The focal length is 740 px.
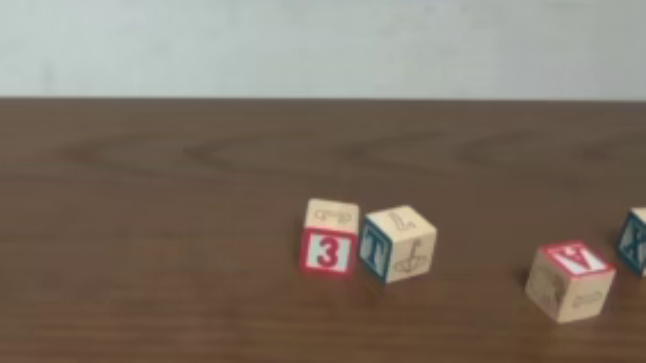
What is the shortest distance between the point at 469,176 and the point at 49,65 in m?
0.333

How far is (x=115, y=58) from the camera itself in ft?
1.904

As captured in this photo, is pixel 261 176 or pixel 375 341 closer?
pixel 375 341

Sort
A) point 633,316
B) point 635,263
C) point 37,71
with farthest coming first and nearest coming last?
1. point 37,71
2. point 635,263
3. point 633,316

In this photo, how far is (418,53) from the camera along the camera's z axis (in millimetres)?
634

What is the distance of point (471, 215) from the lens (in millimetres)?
493

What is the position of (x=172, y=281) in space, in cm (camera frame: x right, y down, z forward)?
(-8.2, 5.4, 39.6)

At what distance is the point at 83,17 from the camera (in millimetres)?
559

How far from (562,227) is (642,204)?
79 mm

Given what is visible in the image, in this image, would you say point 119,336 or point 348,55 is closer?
point 119,336

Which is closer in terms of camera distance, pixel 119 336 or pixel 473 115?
pixel 119 336

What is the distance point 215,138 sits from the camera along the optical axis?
0.551m

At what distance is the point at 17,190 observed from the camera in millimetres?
457

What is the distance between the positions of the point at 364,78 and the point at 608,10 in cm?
21.5

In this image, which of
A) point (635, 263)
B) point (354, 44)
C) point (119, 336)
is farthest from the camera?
point (354, 44)

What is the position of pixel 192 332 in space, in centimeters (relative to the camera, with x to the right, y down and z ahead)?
(-6.5, 7.5, 36.3)

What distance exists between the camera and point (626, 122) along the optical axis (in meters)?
0.658

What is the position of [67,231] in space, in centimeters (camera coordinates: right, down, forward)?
(-15.1, 3.0, 42.6)

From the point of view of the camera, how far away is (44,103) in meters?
0.571

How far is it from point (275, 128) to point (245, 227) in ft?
0.464

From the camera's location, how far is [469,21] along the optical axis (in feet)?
2.065

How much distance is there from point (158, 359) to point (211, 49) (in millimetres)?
316

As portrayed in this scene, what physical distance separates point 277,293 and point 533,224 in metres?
0.187
